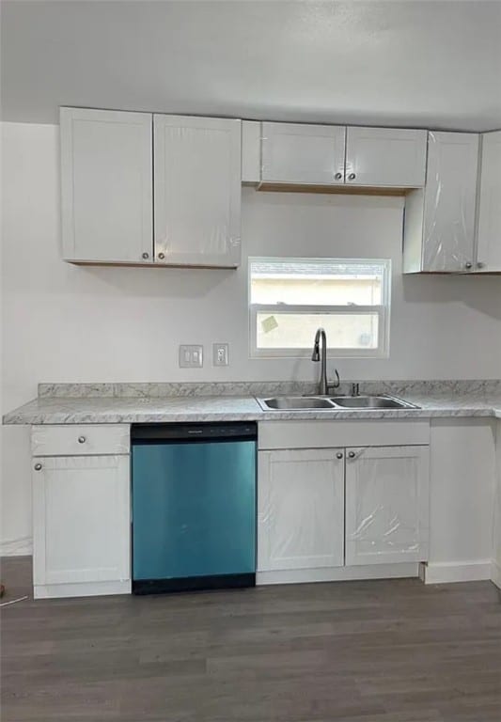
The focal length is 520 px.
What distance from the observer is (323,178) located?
9.08 ft

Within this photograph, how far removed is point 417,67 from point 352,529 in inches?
83.7

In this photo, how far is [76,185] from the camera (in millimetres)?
2596

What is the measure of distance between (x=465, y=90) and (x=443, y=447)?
1.70m

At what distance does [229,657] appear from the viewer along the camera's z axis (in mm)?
2076

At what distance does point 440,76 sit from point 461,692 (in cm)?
243

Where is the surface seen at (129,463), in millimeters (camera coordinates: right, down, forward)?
(-580, 493, 2486)

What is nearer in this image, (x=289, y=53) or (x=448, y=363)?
(x=289, y=53)

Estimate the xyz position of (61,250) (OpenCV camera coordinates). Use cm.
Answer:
(-102, -59, 279)

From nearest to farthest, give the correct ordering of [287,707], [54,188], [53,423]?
[287,707], [53,423], [54,188]

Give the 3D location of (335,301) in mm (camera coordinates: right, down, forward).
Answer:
(518, -366, 3182)

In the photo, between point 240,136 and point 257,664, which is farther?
point 240,136

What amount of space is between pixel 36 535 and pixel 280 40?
7.77 ft

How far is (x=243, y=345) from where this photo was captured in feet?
10.1

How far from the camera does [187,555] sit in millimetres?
2533

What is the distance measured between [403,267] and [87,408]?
1985 millimetres

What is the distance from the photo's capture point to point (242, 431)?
2531mm

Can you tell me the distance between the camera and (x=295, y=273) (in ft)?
10.3

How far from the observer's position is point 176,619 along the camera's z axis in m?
2.35

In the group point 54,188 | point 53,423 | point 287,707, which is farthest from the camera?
point 54,188

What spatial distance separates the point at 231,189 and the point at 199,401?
1.14m

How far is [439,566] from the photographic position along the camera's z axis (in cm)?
271
